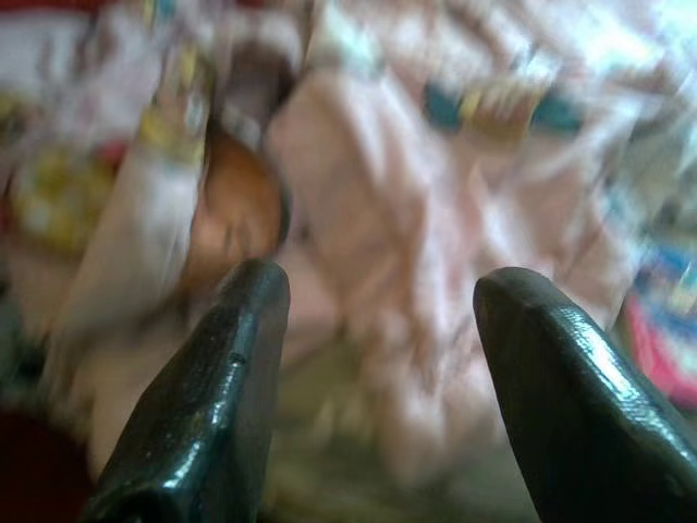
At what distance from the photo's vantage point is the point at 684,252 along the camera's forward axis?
0.361m

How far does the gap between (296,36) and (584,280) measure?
264 mm

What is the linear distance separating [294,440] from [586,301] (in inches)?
8.51

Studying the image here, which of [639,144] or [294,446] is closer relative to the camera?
[294,446]

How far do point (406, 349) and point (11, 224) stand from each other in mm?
228

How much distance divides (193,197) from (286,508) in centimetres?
25.5

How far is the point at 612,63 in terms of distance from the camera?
636 millimetres

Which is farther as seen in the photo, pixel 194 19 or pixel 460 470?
pixel 194 19

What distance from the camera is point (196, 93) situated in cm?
24.7

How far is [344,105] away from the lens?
286mm

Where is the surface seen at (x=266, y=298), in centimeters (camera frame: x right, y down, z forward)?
(-1.6, 0.7, 8.2)

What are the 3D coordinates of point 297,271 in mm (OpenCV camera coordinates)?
(-32, 6, 274)

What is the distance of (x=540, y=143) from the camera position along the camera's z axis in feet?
1.184

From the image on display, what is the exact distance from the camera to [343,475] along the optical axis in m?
0.299

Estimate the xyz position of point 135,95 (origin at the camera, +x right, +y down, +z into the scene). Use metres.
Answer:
(-0.134, -0.105, 0.272)

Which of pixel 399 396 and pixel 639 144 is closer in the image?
pixel 399 396

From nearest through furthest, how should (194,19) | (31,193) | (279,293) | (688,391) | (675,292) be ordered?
(279,293), (31,193), (688,391), (675,292), (194,19)

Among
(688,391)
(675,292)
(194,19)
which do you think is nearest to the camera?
(688,391)

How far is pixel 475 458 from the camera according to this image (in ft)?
0.845

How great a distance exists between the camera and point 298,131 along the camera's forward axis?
28.2 centimetres

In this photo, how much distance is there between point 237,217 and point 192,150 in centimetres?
4.4

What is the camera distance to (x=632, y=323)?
0.969ft

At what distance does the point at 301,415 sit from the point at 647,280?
273mm
